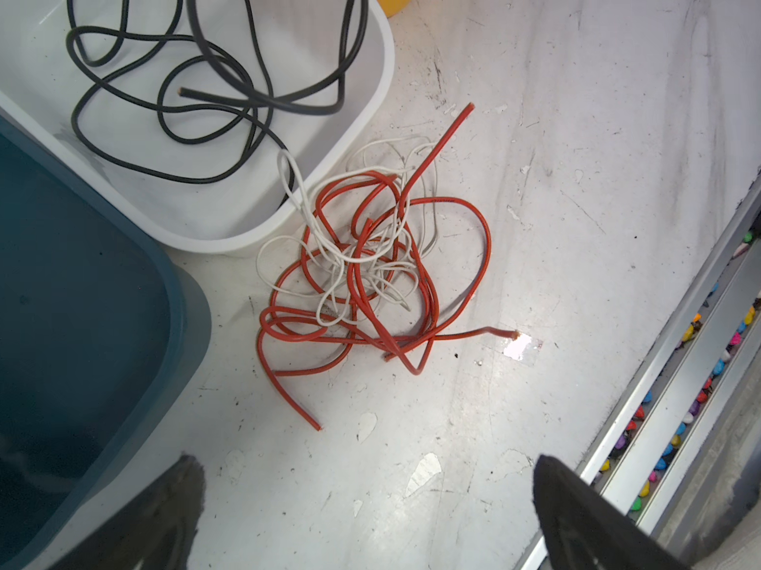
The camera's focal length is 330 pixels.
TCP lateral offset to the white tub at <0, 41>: Left: 8.9 in
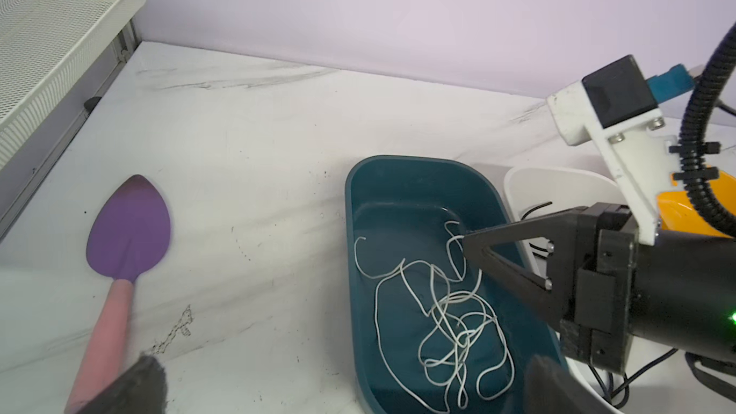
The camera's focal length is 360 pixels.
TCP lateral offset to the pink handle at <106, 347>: Left: 7.0 in
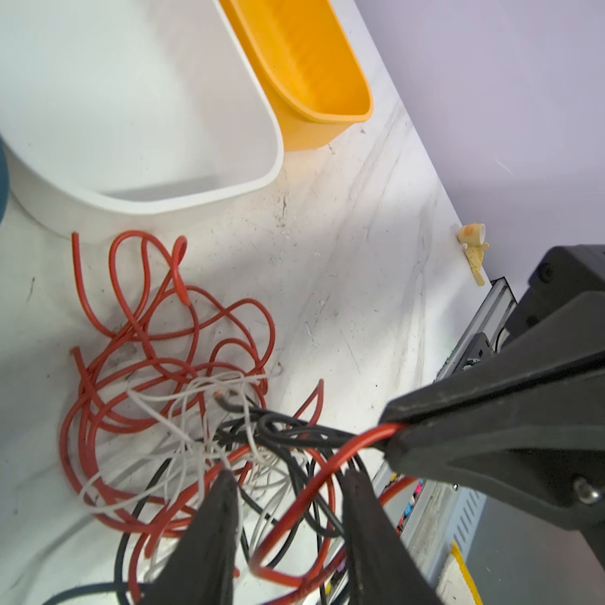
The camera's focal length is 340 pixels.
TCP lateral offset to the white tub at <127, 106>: Left: 4.5 in
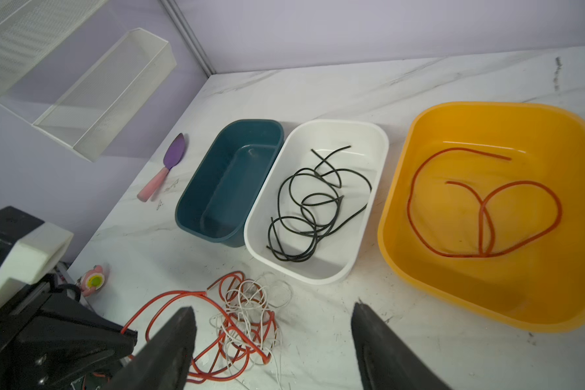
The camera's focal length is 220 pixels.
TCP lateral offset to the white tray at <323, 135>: Right: 3.9 in
